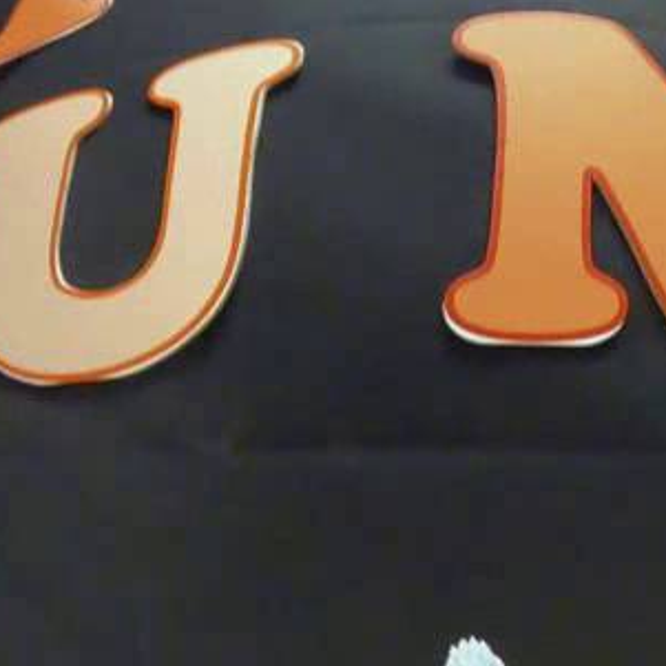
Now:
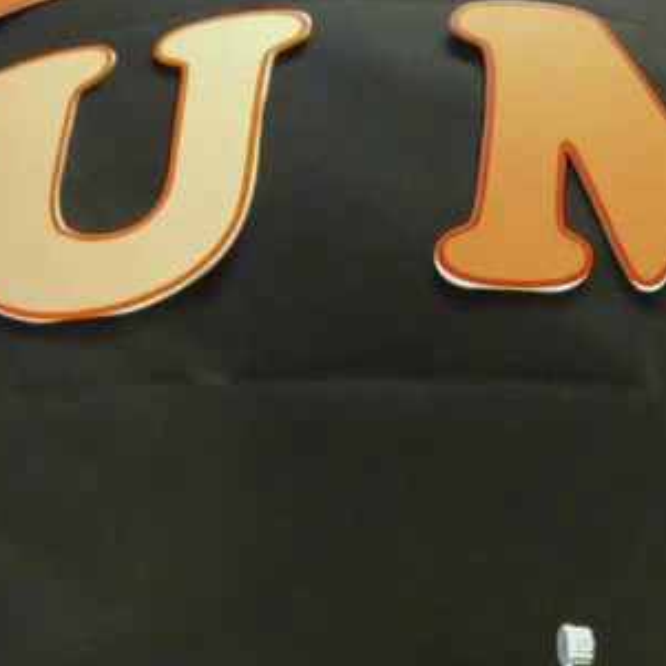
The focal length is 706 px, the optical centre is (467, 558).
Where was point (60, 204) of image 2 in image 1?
[60, 259]
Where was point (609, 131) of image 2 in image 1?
[641, 153]
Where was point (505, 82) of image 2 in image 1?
[518, 104]
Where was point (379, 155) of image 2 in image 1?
[385, 197]
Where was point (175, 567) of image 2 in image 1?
[180, 642]
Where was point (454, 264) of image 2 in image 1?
[467, 316]
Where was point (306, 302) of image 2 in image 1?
[310, 360]
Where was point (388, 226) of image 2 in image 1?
[393, 274]
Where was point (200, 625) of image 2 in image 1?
out of view
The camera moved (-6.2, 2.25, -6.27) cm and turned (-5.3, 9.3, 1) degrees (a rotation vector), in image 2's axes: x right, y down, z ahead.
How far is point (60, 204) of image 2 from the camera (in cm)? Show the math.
Match in image 1: (60, 259)
Lens distortion: too large to triangulate
Depth: about 41.3 cm
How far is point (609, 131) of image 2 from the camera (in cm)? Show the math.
Match in image 1: (641, 153)
Lens distortion: too large to triangulate
Depth: about 46.8 cm
